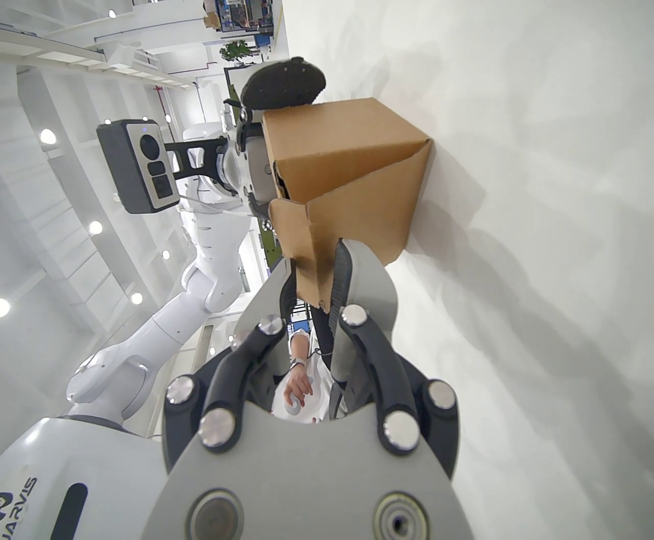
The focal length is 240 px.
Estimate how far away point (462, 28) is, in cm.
8.5
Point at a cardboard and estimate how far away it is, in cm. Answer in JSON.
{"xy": [348, 165], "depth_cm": 11.8}
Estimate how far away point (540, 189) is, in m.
0.07
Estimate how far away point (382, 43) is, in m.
0.14
